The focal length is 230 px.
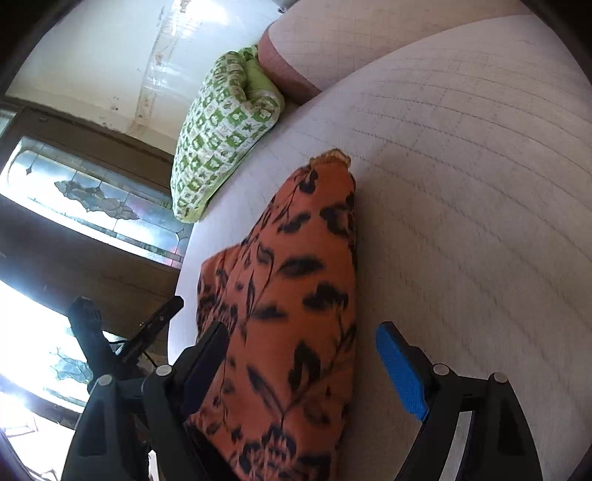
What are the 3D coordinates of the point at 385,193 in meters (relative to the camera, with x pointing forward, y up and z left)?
(0.194, 0.060, -0.082)

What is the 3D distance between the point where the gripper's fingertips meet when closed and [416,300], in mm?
81

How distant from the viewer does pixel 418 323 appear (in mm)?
131

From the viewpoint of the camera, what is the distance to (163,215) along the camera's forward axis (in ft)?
3.318

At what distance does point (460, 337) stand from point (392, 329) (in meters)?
0.054

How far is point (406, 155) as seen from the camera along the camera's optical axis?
189mm

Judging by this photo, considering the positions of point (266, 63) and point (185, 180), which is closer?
point (266, 63)

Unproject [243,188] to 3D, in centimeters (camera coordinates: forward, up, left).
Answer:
(53.4, 17.3, 13.3)

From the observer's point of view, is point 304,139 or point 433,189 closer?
point 433,189

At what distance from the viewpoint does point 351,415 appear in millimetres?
138

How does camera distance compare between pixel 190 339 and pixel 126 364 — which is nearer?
pixel 126 364

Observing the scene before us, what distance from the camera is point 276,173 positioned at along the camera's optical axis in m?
0.413

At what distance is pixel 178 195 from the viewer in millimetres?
679

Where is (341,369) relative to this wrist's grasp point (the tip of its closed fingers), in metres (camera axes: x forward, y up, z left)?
(0.007, -0.037, -0.028)

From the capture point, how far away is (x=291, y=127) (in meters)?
0.472

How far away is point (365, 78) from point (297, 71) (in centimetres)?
19.4

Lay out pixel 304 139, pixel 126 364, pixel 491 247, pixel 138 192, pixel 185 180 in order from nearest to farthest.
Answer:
1. pixel 491 247
2. pixel 126 364
3. pixel 304 139
4. pixel 185 180
5. pixel 138 192

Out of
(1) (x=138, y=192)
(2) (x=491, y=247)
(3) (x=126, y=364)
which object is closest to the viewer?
(2) (x=491, y=247)

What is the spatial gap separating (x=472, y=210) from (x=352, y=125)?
8.94 inches

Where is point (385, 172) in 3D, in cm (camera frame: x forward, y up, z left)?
(20.3, 8.5, -8.8)

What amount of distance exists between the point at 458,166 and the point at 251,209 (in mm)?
369

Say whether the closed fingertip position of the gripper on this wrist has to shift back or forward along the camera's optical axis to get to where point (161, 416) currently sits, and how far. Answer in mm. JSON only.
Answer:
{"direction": "back", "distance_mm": 82}

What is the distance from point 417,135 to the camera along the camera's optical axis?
184mm

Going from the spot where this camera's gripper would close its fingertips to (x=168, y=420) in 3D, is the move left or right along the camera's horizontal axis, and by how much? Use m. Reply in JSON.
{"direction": "left", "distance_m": 0.039}

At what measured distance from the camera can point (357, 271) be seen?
18.9cm

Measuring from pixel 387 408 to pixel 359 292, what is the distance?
95 millimetres

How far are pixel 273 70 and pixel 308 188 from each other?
490 millimetres
